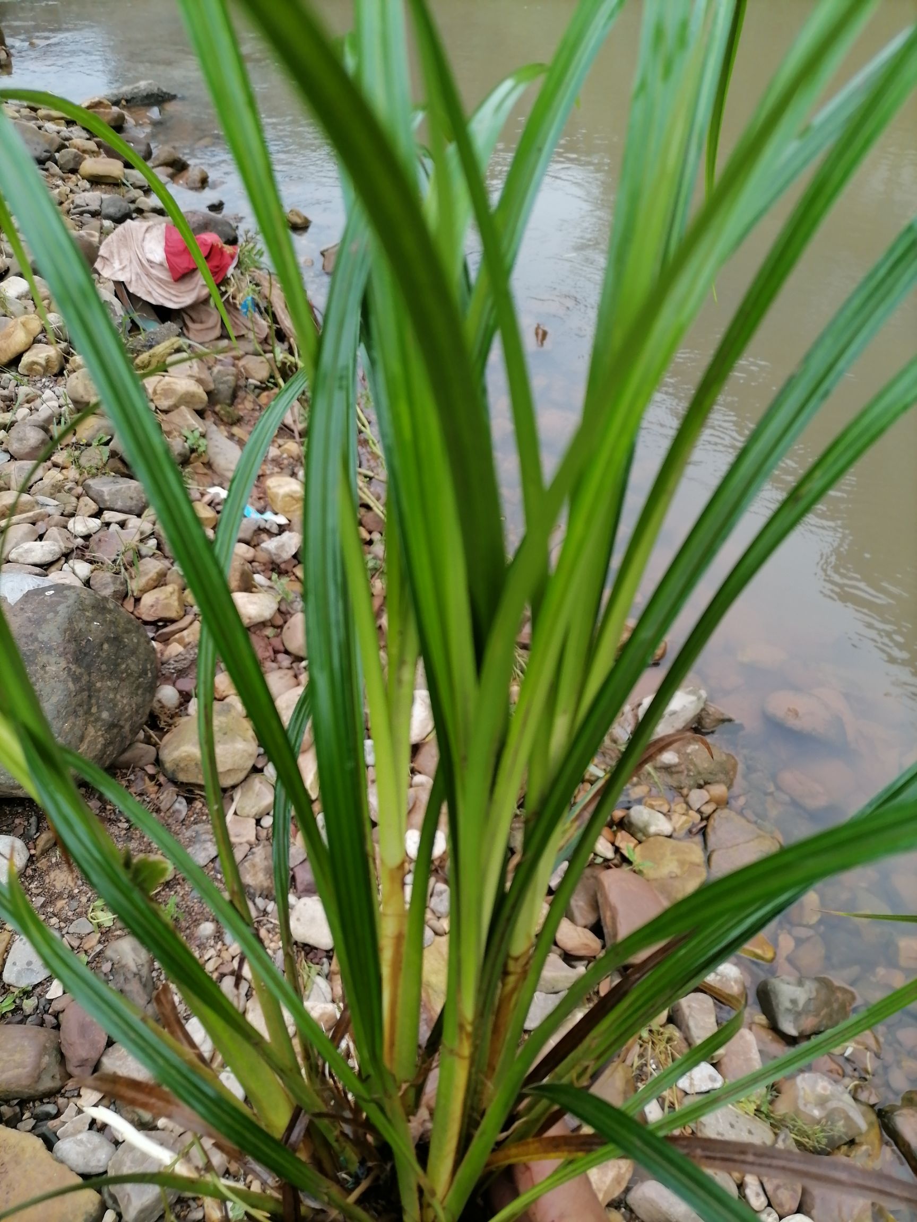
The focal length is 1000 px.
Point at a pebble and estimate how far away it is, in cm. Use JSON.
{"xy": [805, 1003], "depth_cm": 123.4}
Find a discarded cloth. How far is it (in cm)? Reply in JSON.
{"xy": [148, 265], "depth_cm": 211.2}
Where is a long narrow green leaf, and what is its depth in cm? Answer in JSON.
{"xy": [341, 650], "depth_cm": 58.7}
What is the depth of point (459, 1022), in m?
0.62
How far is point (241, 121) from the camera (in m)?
0.52
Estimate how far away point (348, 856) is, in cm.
57.0
